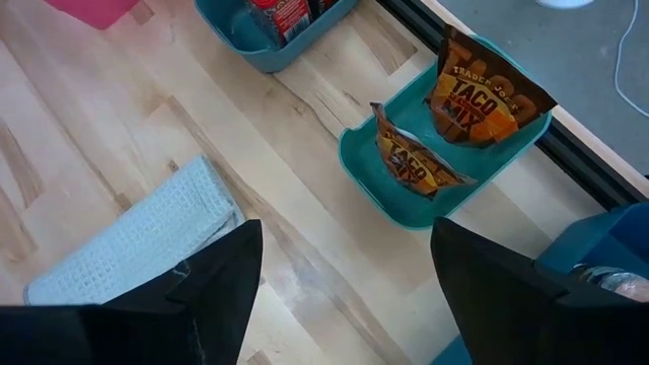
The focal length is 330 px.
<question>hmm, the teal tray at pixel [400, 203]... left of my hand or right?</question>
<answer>Right, as far as I can tell.</answer>
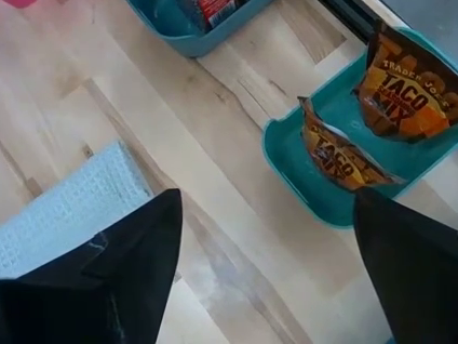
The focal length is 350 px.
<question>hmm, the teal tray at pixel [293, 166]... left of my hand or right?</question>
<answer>Right, as far as I can tell.</answer>
